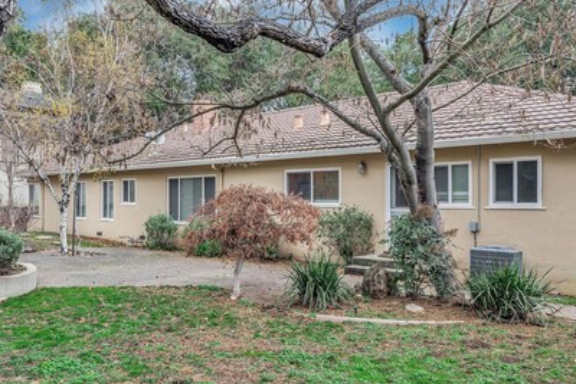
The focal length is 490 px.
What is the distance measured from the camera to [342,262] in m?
11.8

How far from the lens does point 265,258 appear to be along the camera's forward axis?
42.8 feet

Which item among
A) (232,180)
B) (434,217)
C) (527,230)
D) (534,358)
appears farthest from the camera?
(232,180)

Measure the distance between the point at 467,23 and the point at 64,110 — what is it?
408 inches

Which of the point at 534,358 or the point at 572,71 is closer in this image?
the point at 534,358

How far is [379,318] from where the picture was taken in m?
6.82

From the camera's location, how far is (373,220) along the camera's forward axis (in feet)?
38.8

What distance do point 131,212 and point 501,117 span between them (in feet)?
39.9

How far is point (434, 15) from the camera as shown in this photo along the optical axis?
279 inches

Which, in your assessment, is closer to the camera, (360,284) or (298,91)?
(298,91)

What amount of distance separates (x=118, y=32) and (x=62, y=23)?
185 cm

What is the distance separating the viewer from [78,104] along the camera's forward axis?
1303 cm

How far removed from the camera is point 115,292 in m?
8.16

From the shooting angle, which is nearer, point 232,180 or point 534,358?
point 534,358

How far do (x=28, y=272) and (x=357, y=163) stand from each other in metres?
7.60

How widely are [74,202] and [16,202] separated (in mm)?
7793

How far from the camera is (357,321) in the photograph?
6.57 metres

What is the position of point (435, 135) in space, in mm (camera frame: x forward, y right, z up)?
(10782, 3107, 1188)

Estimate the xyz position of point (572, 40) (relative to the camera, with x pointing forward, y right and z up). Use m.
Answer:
(5.84, 3.17, 1.69)

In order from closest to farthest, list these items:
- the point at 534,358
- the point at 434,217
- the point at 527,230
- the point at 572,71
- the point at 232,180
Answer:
the point at 534,358 → the point at 572,71 → the point at 434,217 → the point at 527,230 → the point at 232,180

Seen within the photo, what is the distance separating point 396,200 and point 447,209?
119cm

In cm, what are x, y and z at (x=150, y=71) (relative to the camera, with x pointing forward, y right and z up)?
(1606, -455, 399)

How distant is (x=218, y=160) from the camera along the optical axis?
546 inches
